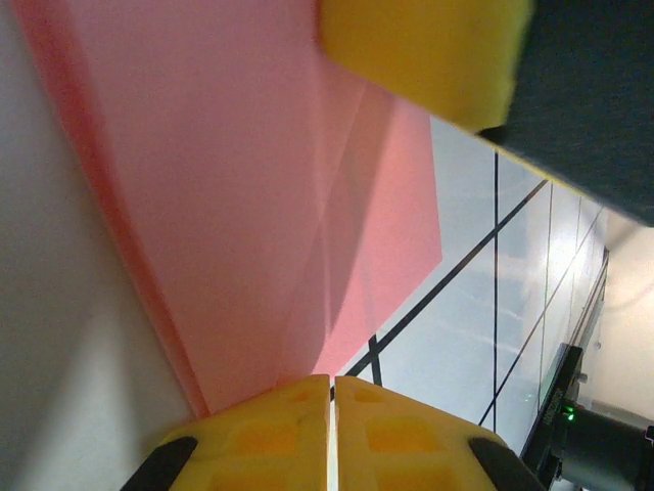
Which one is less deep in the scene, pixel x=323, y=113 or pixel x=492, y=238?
pixel x=323, y=113

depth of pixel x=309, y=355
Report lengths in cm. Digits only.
9.7

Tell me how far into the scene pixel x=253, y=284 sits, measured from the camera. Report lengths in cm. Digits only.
8.0

